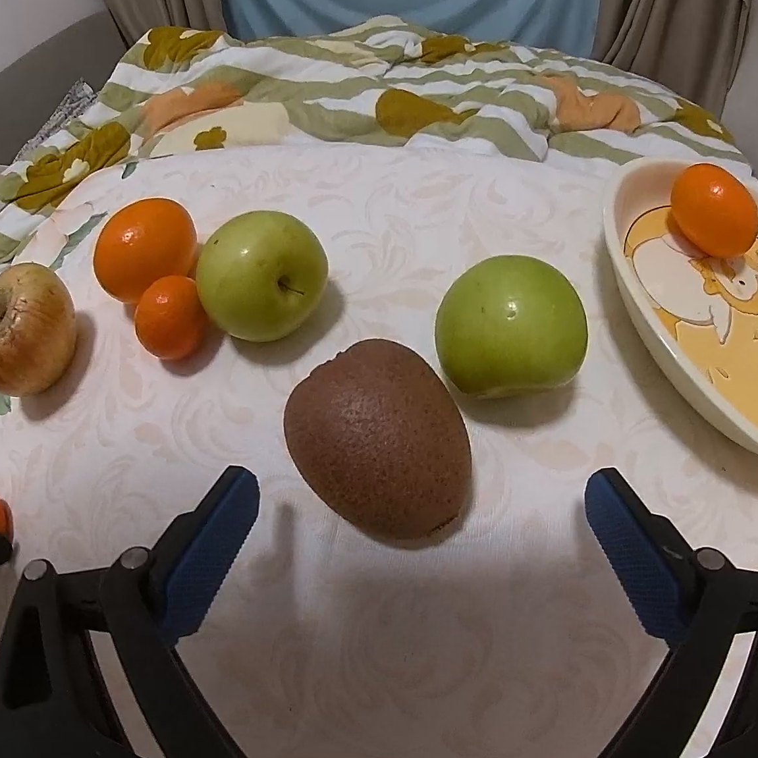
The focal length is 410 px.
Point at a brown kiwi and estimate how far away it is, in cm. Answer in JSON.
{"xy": [373, 428], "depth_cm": 10.8}
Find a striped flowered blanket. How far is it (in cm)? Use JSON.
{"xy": [193, 92], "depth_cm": 61.6}
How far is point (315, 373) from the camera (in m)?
0.12
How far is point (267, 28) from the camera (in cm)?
104.3
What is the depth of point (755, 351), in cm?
15.5
